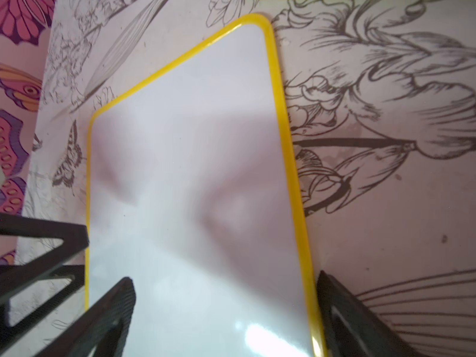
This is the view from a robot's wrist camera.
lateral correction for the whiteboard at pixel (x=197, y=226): Left
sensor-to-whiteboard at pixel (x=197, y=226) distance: 137 millimetres
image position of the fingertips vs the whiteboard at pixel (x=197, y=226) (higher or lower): Lower
